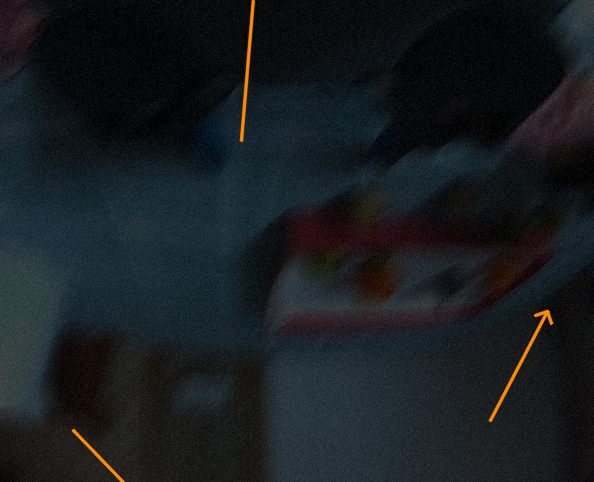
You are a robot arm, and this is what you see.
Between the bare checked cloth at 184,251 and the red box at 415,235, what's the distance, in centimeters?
20
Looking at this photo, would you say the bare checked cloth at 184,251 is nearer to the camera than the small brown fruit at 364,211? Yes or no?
No.
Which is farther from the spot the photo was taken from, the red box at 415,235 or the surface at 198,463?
surface at 198,463
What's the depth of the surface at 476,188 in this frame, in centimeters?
17
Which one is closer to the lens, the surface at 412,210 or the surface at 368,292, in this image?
surface at 412,210
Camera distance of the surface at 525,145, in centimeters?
13
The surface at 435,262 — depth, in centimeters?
27
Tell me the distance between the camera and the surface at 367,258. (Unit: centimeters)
21
